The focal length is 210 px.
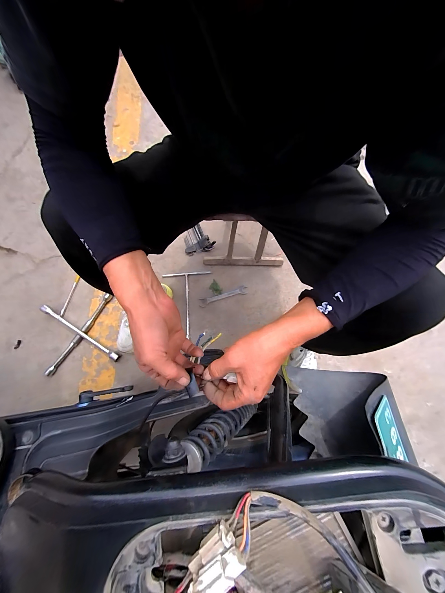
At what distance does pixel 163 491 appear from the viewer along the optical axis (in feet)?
0.605

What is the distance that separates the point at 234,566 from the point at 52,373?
83.9cm

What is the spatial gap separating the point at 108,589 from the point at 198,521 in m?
0.085

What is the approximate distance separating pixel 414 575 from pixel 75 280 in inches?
39.94

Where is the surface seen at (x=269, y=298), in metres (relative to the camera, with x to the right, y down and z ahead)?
(0.177, 0.008, 0.784)

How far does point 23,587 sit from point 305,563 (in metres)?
0.255

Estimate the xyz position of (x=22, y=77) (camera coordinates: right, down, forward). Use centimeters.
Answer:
(-20.2, -22.1, 20.8)

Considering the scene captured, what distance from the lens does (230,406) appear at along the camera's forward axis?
10.33 inches

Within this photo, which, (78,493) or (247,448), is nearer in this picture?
(78,493)

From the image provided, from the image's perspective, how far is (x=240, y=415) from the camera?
349 millimetres

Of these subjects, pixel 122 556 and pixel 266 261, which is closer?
pixel 122 556

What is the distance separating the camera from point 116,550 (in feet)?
0.543

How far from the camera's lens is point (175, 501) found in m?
0.177

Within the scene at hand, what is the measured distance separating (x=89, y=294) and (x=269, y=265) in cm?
71.1

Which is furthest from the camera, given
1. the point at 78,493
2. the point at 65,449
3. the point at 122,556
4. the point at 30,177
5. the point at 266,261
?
the point at 30,177

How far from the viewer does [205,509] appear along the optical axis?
0.169m

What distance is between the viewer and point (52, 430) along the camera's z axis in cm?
37.5

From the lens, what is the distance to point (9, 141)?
0.991 metres

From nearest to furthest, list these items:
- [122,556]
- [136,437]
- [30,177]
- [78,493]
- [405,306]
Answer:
[122,556]
[78,493]
[405,306]
[136,437]
[30,177]

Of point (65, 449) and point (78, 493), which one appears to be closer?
point (78, 493)

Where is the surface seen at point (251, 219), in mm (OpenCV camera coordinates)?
(77, -203, 542)

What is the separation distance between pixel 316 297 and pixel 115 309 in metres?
0.749

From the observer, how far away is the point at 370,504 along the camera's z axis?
0.159m
